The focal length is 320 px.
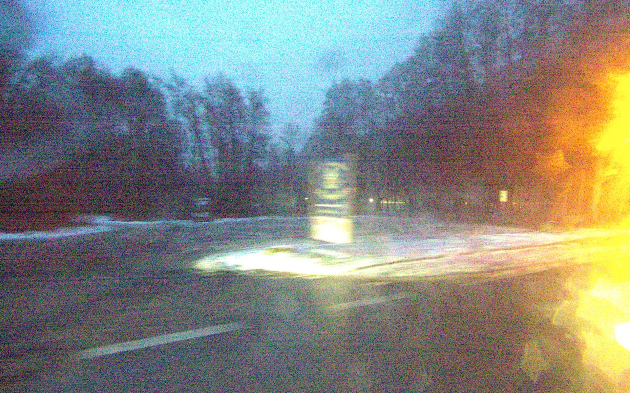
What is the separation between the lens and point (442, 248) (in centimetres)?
919

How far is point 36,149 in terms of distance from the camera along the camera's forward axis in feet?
99.2

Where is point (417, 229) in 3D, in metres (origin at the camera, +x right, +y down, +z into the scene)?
(5.19, 1.54, 16.71)

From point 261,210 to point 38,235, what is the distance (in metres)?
34.9

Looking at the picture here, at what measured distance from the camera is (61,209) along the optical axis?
59.5 ft

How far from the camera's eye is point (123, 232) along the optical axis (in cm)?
1537

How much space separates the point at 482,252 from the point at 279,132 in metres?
49.3

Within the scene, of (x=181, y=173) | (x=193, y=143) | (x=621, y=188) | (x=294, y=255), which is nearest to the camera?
(x=294, y=255)

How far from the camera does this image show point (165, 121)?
4198cm

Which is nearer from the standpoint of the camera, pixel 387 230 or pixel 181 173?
pixel 387 230

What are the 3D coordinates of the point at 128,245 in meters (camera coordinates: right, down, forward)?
(-6.33, 1.50, 10.81)

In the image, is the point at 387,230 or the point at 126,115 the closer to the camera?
the point at 387,230

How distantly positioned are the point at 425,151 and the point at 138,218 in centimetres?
2928

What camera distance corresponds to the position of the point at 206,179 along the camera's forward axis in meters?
43.7

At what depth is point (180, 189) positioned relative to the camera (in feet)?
154

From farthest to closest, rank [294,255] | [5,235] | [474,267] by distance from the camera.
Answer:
[5,235], [294,255], [474,267]

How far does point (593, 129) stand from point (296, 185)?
1490 inches

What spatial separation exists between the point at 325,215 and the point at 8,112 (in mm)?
39814

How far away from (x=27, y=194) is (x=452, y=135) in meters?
31.7

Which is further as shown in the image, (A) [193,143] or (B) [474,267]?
(A) [193,143]

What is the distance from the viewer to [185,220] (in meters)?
29.4

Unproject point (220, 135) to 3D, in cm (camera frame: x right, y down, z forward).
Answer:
(-1152, -722, 3841)

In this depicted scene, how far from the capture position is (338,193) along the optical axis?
27.0 feet
